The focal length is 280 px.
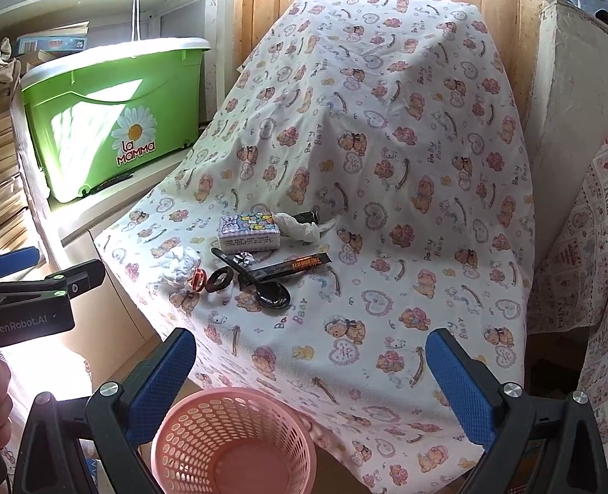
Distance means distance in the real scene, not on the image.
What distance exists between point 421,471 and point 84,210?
25.10 inches

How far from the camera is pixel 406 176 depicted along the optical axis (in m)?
0.32

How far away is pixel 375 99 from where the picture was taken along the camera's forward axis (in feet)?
1.12

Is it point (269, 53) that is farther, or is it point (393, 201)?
point (269, 53)

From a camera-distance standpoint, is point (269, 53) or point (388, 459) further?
point (269, 53)

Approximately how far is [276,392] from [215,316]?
123mm

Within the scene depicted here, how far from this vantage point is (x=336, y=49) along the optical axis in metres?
0.37

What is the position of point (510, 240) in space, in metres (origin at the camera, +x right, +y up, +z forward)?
(0.316, 0.011, 0.341)

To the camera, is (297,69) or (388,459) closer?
(388,459)

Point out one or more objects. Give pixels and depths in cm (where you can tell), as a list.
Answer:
- pink mesh bin (233, 456)
- green La Mamma tub (113, 117): 40.1 cm
- tissue pack (248, 232): 32.0 cm
- red-white ring (198, 280)
- dark snack wrapper (293, 264): 29.7 cm
- bear-print cloth (380, 171): 33.3 cm

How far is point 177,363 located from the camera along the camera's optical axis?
88mm

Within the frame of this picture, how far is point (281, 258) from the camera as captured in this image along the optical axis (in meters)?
0.33

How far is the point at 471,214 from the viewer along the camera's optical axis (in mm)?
336

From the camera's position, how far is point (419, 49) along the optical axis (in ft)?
1.08

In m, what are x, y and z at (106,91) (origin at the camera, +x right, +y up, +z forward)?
(-0.367, 0.288, 0.356)

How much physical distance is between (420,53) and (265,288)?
1.340ft

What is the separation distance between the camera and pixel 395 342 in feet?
0.77

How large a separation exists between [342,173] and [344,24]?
0.32 metres
